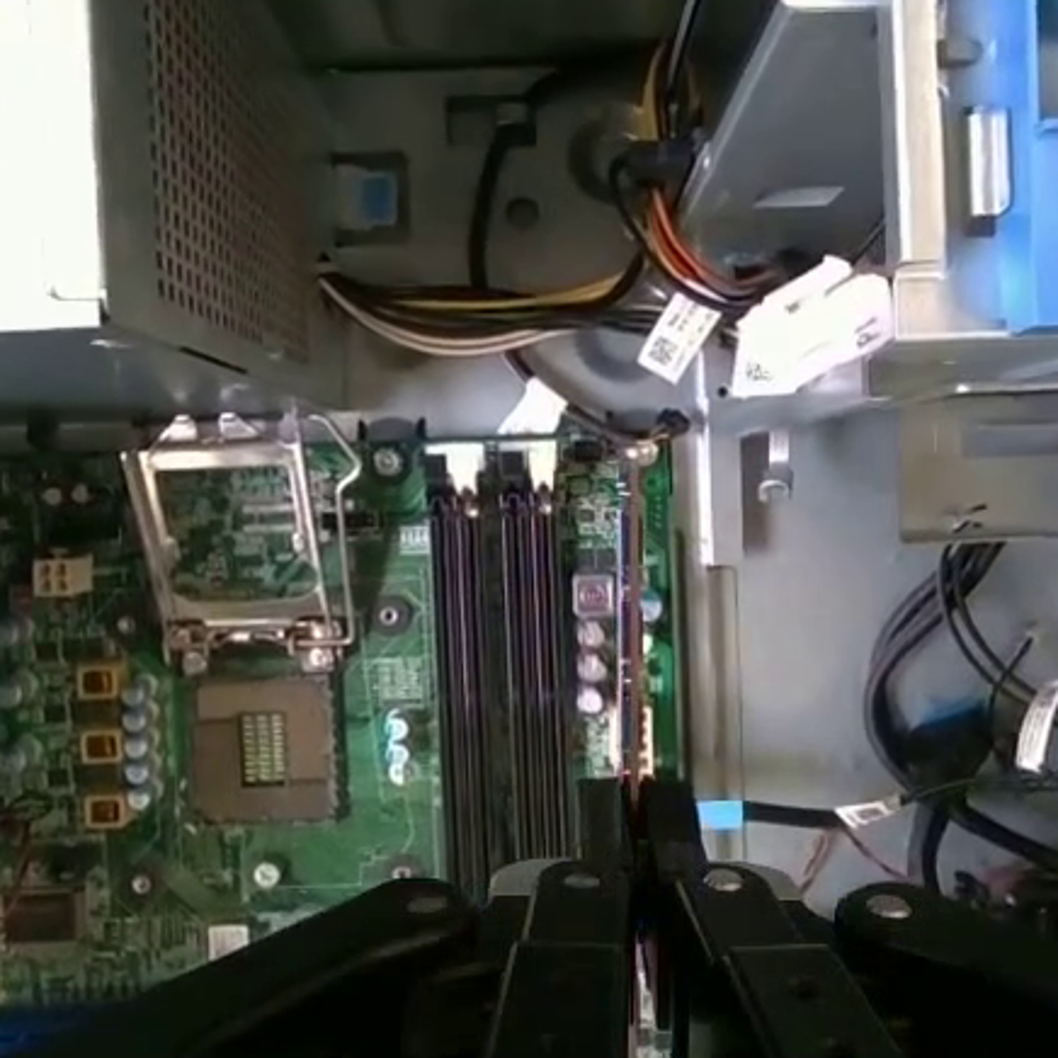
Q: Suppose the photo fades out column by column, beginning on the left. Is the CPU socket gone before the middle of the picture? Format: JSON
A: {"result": "yes"}
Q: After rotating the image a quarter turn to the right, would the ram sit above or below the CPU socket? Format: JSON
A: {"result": "below"}
